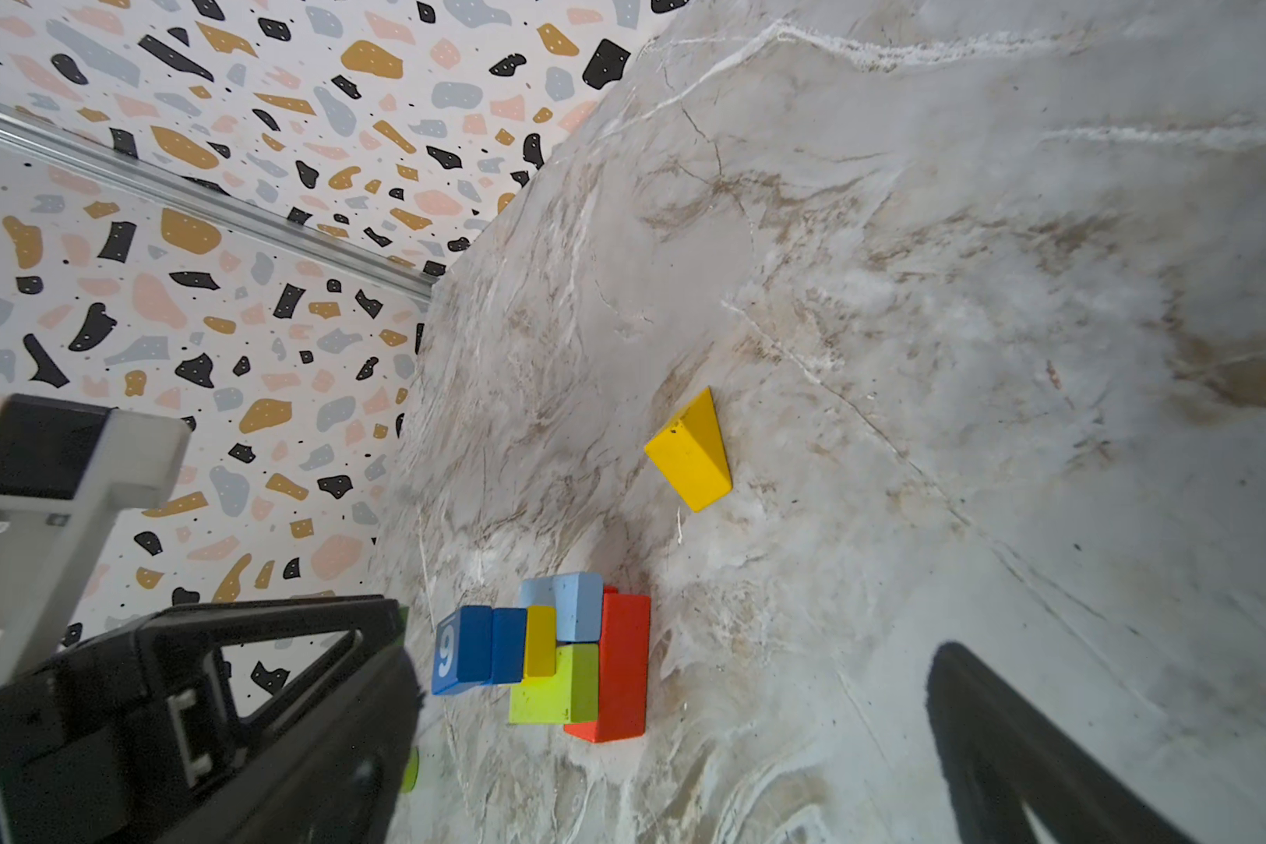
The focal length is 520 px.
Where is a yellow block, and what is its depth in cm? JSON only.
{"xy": [687, 450], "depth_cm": 25.6}
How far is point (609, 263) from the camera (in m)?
0.41
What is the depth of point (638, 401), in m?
0.33
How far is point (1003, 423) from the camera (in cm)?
17.3
